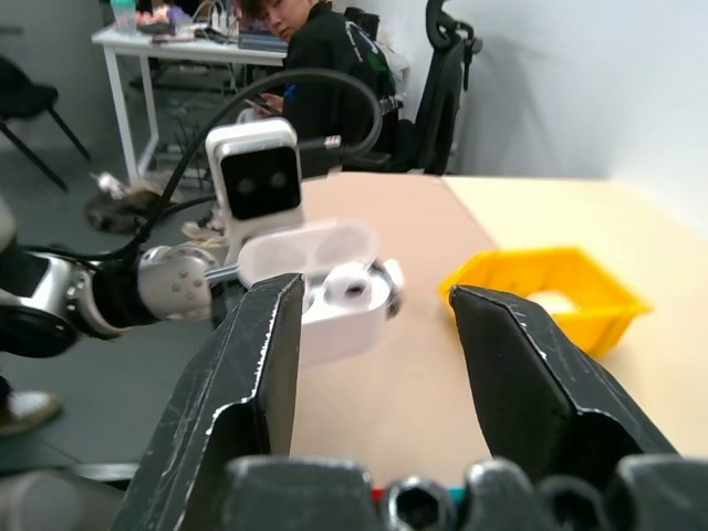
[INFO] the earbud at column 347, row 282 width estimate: 1.6 cm.
